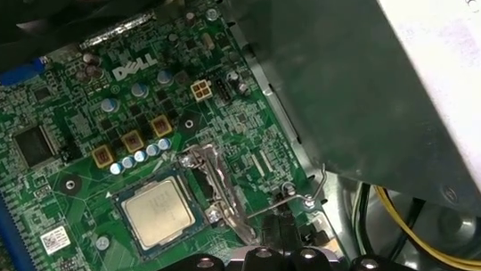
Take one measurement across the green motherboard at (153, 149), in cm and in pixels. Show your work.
Physical span ≈ 15.9 cm
Edges: (12, 216), (264, 97)
Span in the image = √((264 − 12)² + (216 − 97)²) = 279 px
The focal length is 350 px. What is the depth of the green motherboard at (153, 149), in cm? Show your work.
Distance = focal length × physical span ÷ span in the image = 350 × 15.9 ÷ 279 = 19.9 cm
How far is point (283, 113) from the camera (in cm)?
23.0
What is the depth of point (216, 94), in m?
0.220
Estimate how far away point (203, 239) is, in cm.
20.7
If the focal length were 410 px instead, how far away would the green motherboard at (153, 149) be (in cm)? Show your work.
Distance = focal length × physical span ÷ span in the image = 410 × 15.9 ÷ 279 = 23.4 cm
